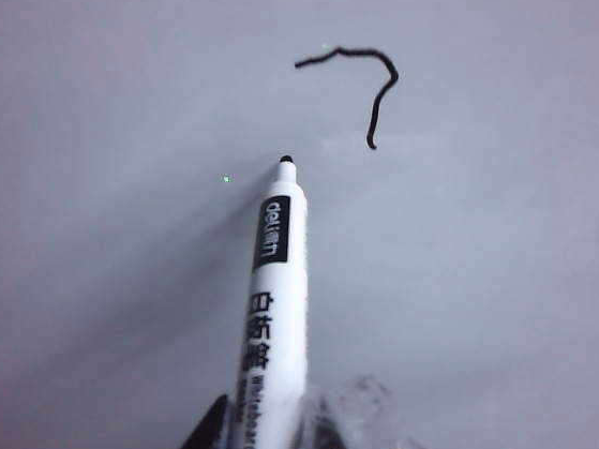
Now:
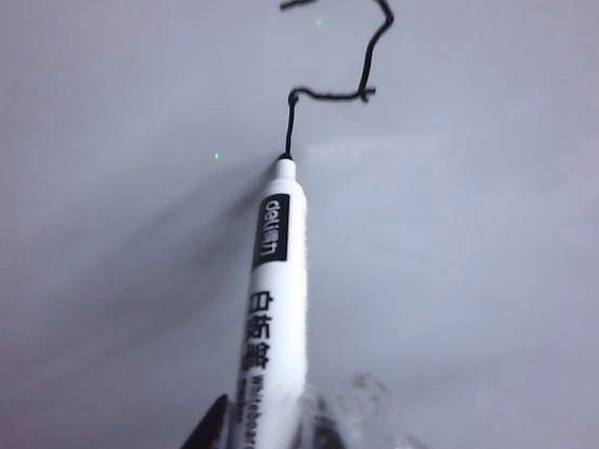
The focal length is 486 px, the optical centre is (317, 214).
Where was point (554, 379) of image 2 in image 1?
[554, 402]
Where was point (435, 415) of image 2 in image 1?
[444, 437]
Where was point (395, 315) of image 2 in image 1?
[404, 342]
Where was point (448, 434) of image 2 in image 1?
out of view
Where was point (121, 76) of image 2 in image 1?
[152, 127]
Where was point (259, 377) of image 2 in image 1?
on the gripper
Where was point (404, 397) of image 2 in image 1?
[414, 419]
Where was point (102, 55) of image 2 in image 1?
[135, 109]
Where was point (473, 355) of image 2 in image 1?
[477, 379]
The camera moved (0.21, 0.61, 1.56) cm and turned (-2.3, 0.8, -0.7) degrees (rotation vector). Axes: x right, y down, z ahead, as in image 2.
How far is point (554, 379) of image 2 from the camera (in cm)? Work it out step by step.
In image 1: (554, 402)
Lens distortion: small
Corrected for the turn = (554, 402) rotated by (2.3, -0.8, 0.7) degrees = (540, 382)
Parallax in x = 540 - 554 = -14 px
Pixels from centre = 540 - 317 = 223 px
Depth = (focal length · move right - pixels from centre · move ahead) / parallax = (486 · 0.21 - 223 · 1.56) / (-14) = (102.06 - 347.88) / (-14) = -245.82 / (-14) = 17.6 cm
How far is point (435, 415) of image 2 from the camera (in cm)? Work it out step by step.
In image 1: (444, 437)
Lens distortion: small
Corrected for the turn = (444, 437) rotated by (2.3, -0.8, 0.7) degrees = (432, 415)
Parallax in x = 432 - 435 = -3 px, too small to triangulate
Depth ≈ 19.3 cm
